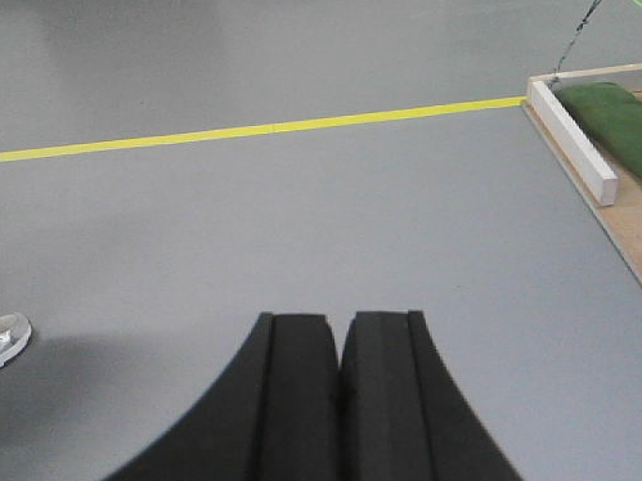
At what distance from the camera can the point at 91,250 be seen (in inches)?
61.39

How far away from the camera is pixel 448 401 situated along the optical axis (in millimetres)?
109

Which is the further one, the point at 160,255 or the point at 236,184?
the point at 236,184

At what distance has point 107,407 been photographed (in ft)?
3.952

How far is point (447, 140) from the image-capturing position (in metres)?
1.758

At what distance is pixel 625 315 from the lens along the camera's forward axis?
122.7cm

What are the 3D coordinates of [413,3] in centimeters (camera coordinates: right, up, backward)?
(38.4, 98.8, -258.2)

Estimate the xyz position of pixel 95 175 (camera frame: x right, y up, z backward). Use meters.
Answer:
(-0.634, 0.185, -1.813)

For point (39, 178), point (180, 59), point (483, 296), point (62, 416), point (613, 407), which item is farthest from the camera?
point (180, 59)

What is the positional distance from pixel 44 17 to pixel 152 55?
81.8 centimetres

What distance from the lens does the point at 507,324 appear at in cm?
124.2

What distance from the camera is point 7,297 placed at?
1.464 m

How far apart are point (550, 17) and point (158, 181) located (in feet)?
5.219

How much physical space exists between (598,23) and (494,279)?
56.22 inches

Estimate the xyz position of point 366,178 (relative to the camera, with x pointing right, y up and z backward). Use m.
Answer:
(0.118, 0.165, -1.668)

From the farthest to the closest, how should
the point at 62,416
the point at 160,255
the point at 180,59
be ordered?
the point at 180,59, the point at 160,255, the point at 62,416

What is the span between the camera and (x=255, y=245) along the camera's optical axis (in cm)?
150.6

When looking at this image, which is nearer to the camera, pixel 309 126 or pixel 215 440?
pixel 215 440

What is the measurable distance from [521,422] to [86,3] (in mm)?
2786

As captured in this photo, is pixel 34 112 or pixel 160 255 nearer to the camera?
pixel 160 255

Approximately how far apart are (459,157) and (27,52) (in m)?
1.874

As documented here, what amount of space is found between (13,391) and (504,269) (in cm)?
100.2

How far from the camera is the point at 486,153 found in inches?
66.66
